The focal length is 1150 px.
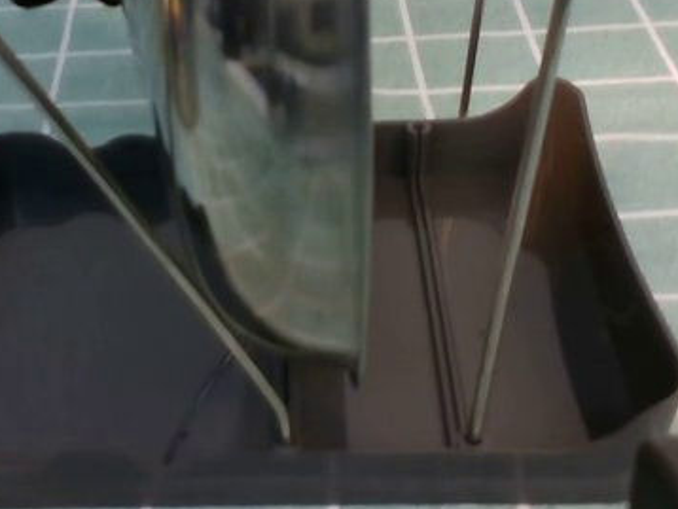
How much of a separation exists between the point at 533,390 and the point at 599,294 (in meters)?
0.044

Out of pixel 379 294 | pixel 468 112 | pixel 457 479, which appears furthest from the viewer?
pixel 468 112

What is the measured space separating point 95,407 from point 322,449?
6.8 centimetres

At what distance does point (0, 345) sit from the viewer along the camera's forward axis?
0.350 m

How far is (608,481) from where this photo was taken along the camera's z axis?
0.310 m

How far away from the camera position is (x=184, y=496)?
0.308 m

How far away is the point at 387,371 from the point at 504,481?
5.3cm

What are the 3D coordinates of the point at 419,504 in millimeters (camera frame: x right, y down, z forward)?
(21, 67, 314)

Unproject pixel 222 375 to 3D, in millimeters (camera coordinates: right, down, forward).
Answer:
(-35, 36, 343)

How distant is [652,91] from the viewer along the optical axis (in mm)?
458

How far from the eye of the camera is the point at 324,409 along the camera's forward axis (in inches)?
13.21

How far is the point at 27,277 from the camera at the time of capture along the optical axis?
0.372m

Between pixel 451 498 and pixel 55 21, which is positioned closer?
pixel 451 498

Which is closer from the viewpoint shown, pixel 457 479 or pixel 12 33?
pixel 457 479

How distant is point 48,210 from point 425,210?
13.2cm

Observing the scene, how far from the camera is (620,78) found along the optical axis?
0.465 meters

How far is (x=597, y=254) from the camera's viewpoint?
0.371 meters

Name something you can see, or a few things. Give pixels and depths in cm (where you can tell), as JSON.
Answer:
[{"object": "pot lid", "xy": [260, 53]}, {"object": "rack", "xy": [53, 358], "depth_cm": 34.6}]
